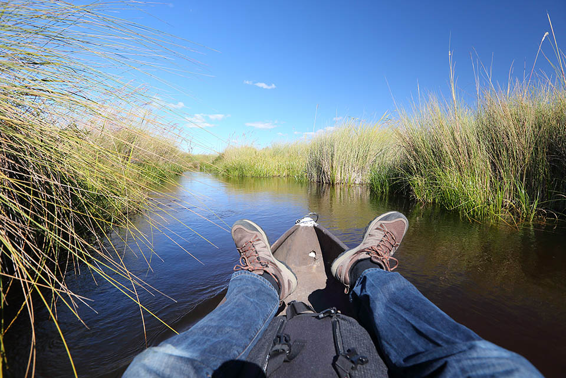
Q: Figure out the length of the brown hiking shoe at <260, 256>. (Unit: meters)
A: 0.295 m
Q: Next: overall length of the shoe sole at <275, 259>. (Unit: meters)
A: 0.272 m
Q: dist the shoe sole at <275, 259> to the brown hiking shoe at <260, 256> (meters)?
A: 0.047 m
